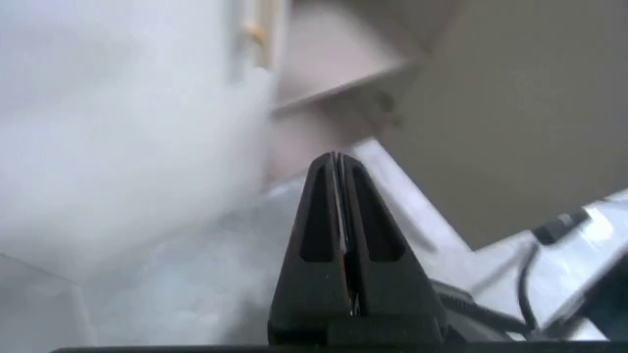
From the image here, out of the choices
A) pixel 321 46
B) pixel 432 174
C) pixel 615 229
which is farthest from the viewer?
pixel 615 229

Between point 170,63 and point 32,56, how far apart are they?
0.095 meters

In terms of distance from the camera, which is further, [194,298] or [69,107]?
[194,298]

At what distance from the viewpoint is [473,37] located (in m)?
0.559

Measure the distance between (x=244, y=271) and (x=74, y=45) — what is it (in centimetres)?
61.4

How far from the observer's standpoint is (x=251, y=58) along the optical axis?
337mm

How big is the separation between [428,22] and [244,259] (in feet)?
2.116

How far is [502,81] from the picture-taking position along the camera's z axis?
1.850 feet

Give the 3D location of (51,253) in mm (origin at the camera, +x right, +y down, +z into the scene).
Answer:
(-361, 99, 438)

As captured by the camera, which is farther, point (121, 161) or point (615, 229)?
point (615, 229)

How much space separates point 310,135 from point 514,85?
0.451 m

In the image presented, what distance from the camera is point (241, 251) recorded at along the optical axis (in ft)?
2.542

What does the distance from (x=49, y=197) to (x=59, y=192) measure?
0.033 ft

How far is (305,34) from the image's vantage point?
604mm

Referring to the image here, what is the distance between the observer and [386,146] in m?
0.861

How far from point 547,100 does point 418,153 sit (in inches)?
11.87

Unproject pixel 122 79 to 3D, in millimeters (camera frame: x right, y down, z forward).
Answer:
(-161, -86, 269)

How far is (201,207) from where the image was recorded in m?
0.594

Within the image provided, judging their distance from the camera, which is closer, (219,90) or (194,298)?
(219,90)

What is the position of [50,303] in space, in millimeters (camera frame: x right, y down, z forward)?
(-460, 214, 557)

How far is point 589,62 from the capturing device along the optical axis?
1.524 ft

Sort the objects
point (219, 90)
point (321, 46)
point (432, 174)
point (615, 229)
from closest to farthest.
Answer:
point (219, 90) < point (321, 46) < point (432, 174) < point (615, 229)

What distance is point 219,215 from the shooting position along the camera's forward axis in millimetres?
689
